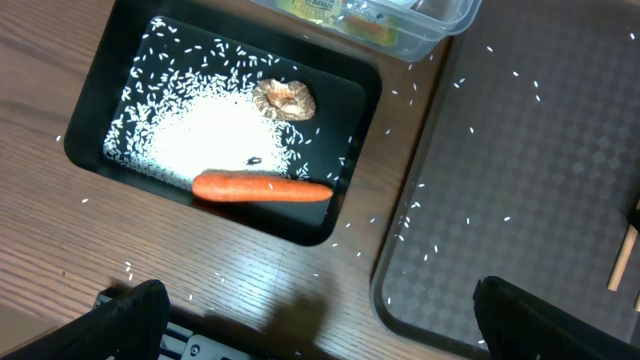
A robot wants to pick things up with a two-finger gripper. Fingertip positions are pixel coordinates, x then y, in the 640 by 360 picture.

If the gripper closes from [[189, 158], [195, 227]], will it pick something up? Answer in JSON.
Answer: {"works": false, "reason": "slips"}

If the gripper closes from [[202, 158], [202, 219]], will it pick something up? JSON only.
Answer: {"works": false, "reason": "off_balance"}

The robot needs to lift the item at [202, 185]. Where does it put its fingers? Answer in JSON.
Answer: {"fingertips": [[265, 210], [266, 164]]}

